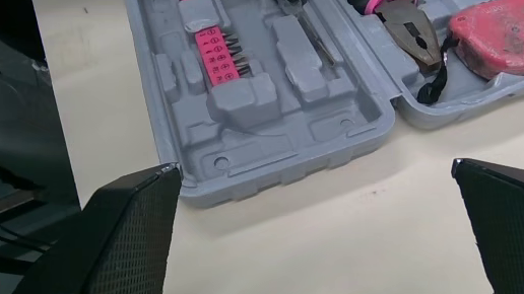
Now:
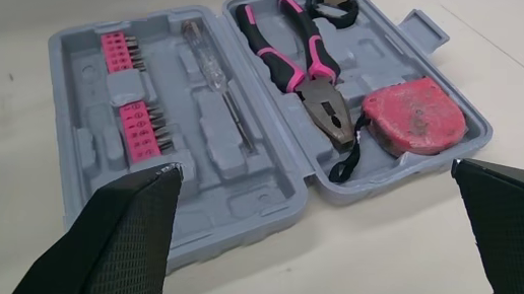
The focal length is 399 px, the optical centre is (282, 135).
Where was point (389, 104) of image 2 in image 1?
[481, 23]
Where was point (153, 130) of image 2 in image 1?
[231, 55]
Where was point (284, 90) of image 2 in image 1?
[363, 12]
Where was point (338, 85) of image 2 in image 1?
[421, 5]
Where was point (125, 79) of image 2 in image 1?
[198, 6]
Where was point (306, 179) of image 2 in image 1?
[392, 101]
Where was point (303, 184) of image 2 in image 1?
[389, 105]
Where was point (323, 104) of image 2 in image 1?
[406, 25]
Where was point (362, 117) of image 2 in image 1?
[448, 38]
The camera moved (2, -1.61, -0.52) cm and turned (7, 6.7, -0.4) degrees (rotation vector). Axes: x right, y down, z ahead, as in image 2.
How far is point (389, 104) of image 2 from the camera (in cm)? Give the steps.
In image 1: (481, 23)
Lens distortion: small
With the camera's turn undone = (481, 23) rotated by (-7, -6.7, 0.4) degrees = (422, 79)
Shift in x = 422 - 389 = 33 px
Pixels from centre = 422 - 282 = 140 px
Depth = (focal length * move right - pixels from centre * move ahead) / shift = (399 * 2 - 140 * (-0.52)) / 33 = (798 - (-72.8)) / 33 = 870.8 / 33 = 26.4 cm
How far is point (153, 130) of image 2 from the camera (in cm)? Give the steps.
In image 1: (231, 55)
Lens distortion: small
With the camera's turn undone = (231, 55) rotated by (-7, -6.7, 0.4) degrees = (184, 103)
Shift in x = 184 - 153 = 31 px
Pixels from centre = 184 - 282 = -98 px
Depth = (focal length * move right - pixels from centre * move ahead) / shift = (399 * 2 - (-98) * (-0.52)) / 31 = (798 - 50.96) / 31 = 747.04 / 31 = 24.1 cm
